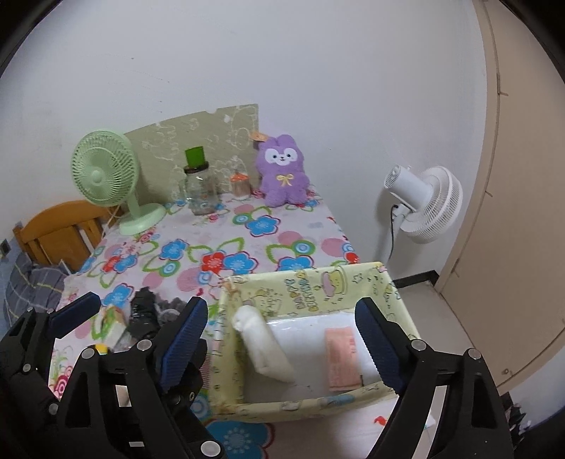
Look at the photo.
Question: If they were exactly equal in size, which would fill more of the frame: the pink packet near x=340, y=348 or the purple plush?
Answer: the pink packet

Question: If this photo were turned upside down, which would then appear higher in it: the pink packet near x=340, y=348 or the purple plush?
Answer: the pink packet

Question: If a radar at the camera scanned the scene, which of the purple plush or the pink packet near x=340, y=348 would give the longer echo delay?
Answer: the purple plush

